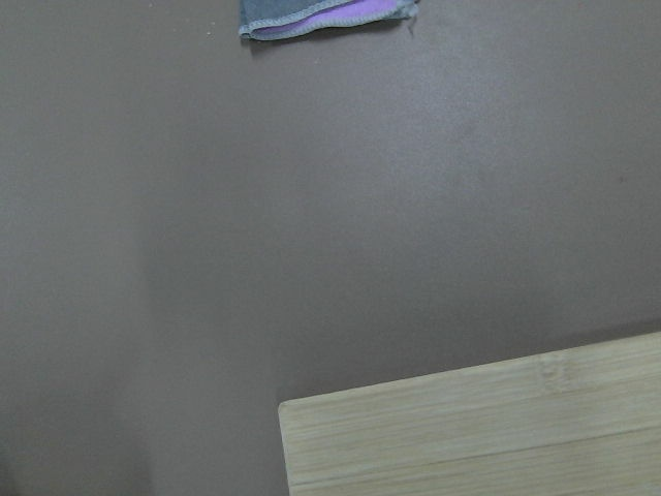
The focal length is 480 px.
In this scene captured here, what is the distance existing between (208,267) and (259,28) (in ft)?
0.552

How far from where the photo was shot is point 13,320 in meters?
0.319

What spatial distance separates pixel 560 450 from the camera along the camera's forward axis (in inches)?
9.12

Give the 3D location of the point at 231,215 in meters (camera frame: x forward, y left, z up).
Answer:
(0.311, 0.065, 0.020)

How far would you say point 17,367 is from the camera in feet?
1.019

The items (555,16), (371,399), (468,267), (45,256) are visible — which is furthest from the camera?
(45,256)

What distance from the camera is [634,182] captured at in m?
0.274

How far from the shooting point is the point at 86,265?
0.320 meters

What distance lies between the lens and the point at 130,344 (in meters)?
0.301

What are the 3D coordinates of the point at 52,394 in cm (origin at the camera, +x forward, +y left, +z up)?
(30.2, 17.7, -9.4)

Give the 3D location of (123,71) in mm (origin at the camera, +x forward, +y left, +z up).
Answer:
(352, 154, 129)

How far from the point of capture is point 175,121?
0.335 m

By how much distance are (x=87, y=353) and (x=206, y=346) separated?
0.264 ft

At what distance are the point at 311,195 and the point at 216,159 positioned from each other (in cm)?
7.2

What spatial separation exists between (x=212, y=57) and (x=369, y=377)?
246 mm

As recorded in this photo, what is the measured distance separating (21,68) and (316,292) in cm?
29.6

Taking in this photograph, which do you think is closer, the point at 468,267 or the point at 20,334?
the point at 468,267

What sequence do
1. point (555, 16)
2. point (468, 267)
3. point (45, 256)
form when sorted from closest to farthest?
point (468, 267) < point (555, 16) < point (45, 256)

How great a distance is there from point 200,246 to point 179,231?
19 millimetres

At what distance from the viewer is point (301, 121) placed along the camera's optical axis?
318 millimetres

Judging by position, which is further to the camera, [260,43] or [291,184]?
[260,43]

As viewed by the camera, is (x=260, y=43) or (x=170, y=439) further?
(x=260, y=43)

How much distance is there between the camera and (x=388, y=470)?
242 mm
